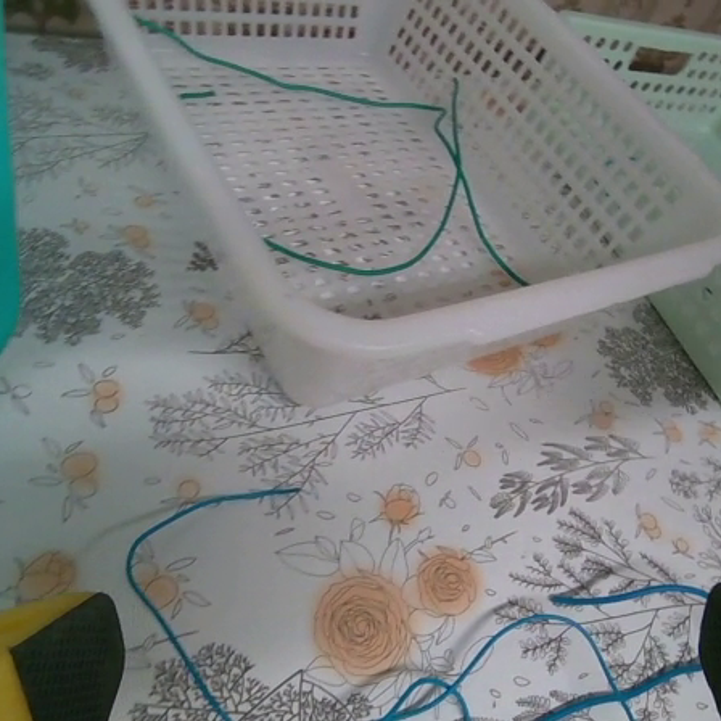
<question>Is the strip of image to the left of the flower-printed table cover near [573, 459] narrower than the strip to its right? Return JSON.</question>
<answer>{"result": "no"}</answer>
<question>Of the two sideways gaps around the flower-printed table cover near [573, 459], is the gap to the left border the larger one? Return JSON.</question>
<answer>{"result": "yes"}</answer>
